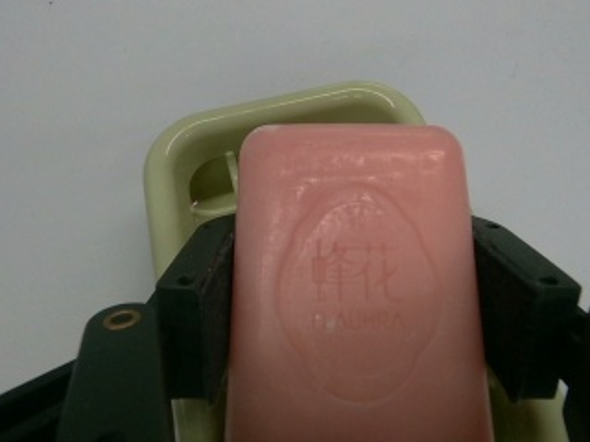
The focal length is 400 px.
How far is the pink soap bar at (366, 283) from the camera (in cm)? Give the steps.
True size ≈ 4.8 cm
Endpoints: (235, 283), (474, 283)
Size in the image = 474 - 235 = 239 px
Distance from the camera = focal length × true size / size in the image = 400 × 4.8 / 239 = 8.0 cm
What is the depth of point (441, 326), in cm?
7.6
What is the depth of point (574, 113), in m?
0.16
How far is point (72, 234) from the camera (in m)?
0.14
